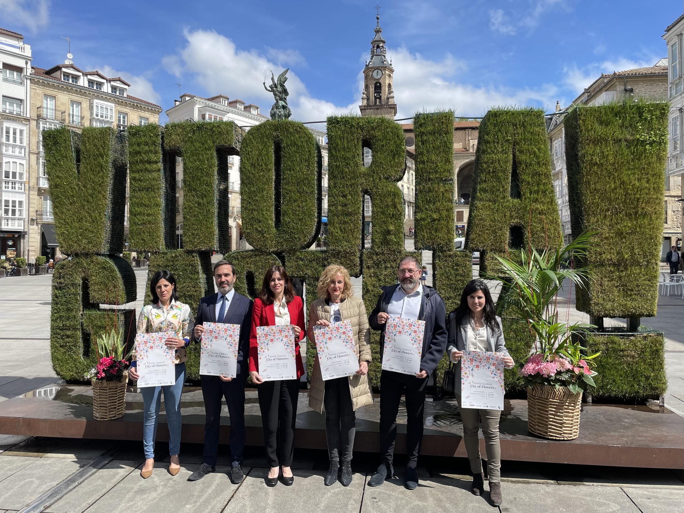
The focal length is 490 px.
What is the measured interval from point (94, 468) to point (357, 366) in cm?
275

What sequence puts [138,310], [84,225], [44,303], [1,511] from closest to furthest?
[1,511] < [84,225] < [138,310] < [44,303]

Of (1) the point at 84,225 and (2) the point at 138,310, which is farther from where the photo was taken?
(2) the point at 138,310

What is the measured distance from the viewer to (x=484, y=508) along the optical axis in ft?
12.5

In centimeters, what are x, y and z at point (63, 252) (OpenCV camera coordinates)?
(-363, -5, 635)

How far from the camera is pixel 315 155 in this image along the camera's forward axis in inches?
248

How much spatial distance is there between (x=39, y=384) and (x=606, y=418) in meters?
7.59

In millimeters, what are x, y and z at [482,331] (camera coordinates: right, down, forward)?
(1186, 628, 4094)

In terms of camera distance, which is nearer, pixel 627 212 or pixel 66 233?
pixel 627 212

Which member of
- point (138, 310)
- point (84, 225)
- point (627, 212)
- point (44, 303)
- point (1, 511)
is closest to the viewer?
point (1, 511)

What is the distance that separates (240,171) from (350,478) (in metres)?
4.09

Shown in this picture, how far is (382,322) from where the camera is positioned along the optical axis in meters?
4.16

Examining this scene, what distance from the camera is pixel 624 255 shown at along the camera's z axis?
217 inches

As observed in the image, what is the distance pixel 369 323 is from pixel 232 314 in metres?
1.23

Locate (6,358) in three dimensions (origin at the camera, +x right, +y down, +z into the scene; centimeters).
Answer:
(-629, 191, 911)

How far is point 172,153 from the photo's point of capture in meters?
6.71

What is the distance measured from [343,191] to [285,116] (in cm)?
265

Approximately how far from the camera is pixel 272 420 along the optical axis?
420cm

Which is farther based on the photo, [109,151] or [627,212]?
[109,151]

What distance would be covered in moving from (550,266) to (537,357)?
90 cm

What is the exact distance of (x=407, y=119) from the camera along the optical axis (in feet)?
20.3

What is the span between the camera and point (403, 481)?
4.27 meters

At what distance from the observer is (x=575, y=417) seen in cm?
430
